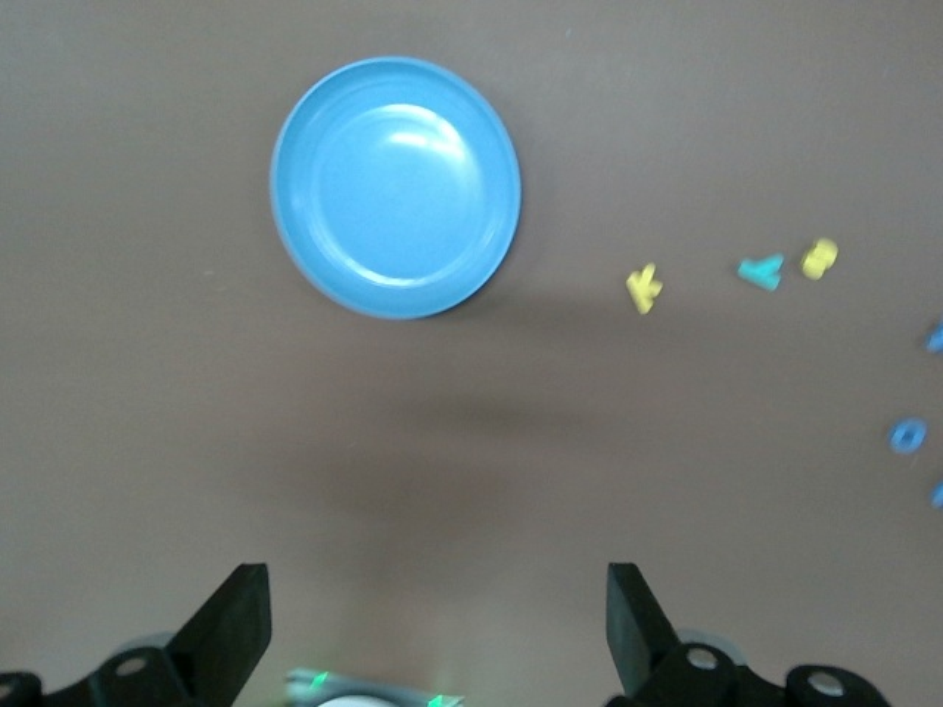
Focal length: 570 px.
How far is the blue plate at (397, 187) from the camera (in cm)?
43.6
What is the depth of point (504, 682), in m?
0.607
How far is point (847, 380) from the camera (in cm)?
48.1
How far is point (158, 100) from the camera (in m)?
0.465
